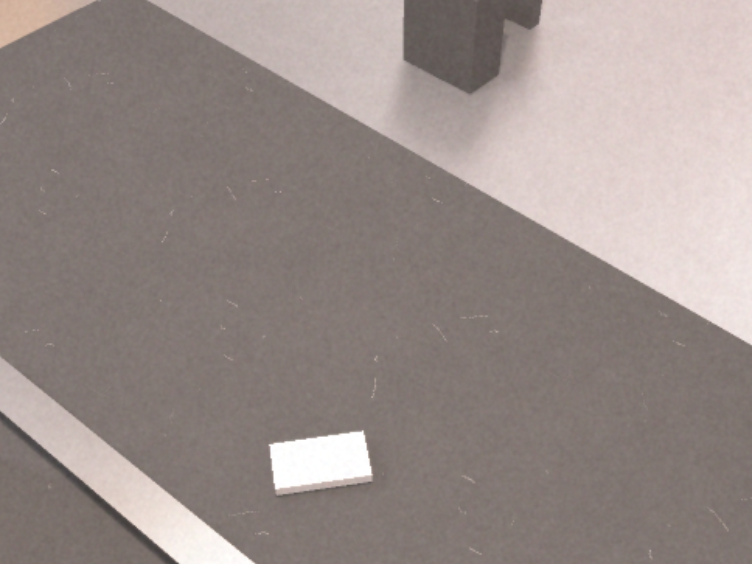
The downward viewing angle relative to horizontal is 46°.
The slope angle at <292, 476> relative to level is 1°.
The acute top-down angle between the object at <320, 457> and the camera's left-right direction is 10°.
